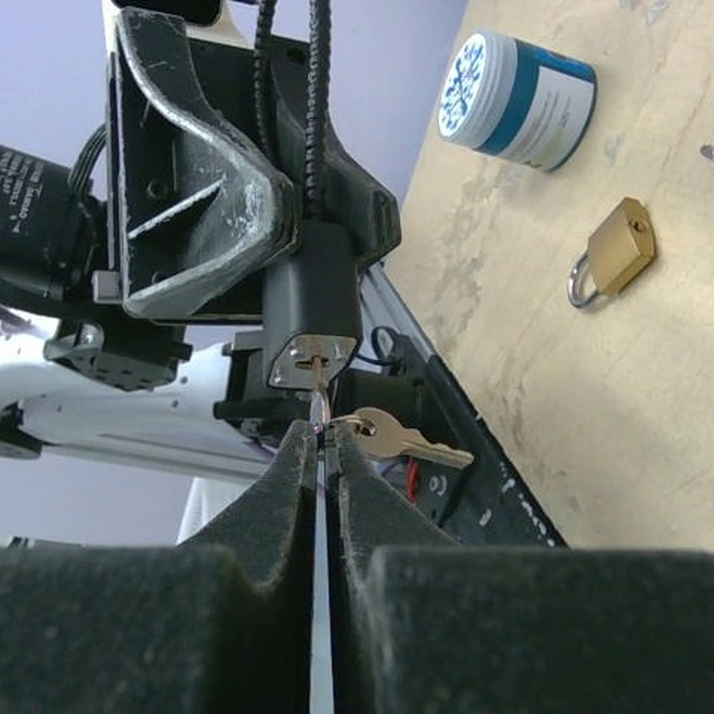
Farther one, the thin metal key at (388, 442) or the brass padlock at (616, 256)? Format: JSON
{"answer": "thin metal key"}
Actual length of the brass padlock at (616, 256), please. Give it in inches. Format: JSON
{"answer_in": 2.3}
